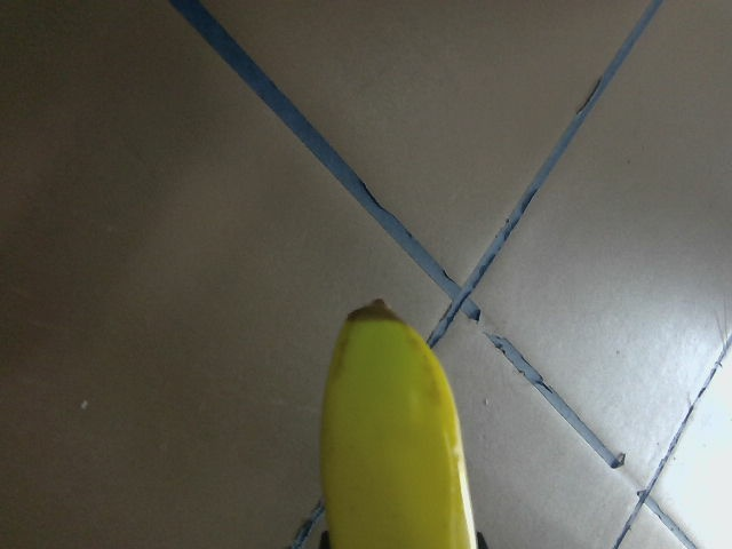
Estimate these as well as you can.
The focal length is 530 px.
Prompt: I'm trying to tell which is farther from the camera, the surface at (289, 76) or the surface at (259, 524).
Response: The surface at (259, 524)

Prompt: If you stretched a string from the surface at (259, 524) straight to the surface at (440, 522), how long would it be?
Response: 0.208 m

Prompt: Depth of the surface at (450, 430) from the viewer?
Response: 0.125 m

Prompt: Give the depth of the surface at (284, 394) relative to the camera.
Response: 0.287 m

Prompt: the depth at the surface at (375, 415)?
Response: 0.124 m

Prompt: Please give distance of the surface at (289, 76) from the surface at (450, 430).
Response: 0.194 m

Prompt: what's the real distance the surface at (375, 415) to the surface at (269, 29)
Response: 0.197 m

